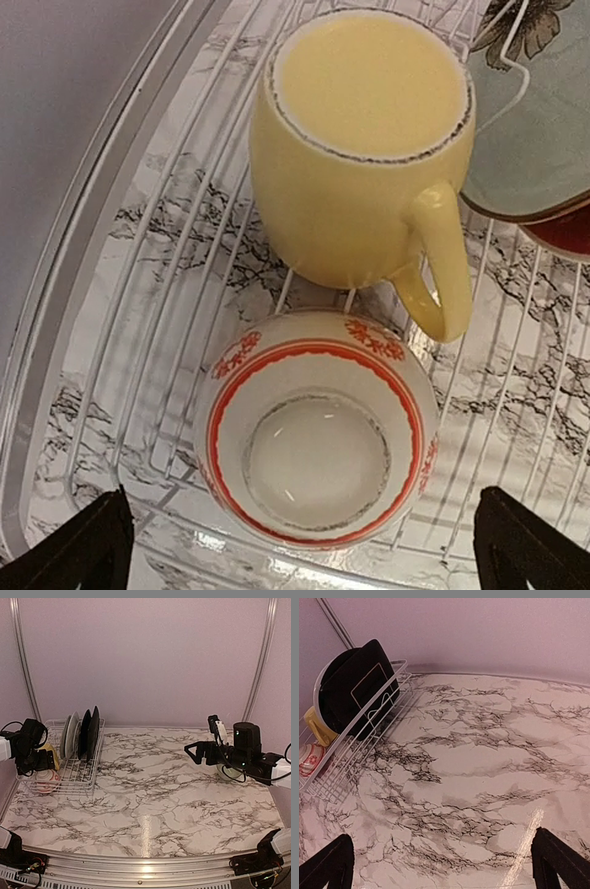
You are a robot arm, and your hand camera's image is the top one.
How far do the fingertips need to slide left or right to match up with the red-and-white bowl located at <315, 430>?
Right: 0.004 m
